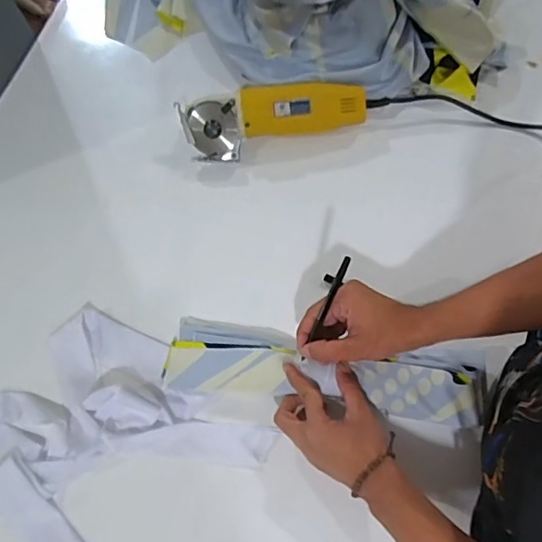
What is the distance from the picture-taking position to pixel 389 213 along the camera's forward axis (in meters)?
0.672

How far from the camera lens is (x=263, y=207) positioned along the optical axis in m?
0.685

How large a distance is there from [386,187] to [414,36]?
204 millimetres

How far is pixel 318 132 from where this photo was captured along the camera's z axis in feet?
2.323

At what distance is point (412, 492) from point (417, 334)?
0.150m

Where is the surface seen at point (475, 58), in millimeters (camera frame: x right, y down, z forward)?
(281, -288, 718)

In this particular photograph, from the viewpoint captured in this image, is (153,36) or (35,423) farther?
(153,36)

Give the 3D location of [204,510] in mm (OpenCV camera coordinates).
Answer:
(-72, 261, 547)

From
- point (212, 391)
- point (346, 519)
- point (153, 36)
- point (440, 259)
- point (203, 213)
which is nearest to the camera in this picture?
point (346, 519)

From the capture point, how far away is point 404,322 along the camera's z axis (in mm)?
495

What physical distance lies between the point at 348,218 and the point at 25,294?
1.375 feet

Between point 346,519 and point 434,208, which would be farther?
point 434,208

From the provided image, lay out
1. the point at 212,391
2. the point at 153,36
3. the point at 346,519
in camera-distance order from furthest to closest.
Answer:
the point at 153,36
the point at 212,391
the point at 346,519

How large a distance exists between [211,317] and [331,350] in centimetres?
18.3

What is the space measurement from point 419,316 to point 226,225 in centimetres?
29.5

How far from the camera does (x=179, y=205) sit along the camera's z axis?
71.4cm

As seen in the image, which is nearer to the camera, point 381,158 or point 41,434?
point 41,434

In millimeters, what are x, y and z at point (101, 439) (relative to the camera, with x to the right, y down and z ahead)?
(-185, 187, 572)

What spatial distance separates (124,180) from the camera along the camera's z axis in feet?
2.452

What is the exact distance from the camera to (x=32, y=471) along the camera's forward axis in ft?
1.857

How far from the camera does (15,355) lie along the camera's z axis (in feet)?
2.103

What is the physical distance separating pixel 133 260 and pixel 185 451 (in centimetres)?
26.0

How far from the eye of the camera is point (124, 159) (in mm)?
765
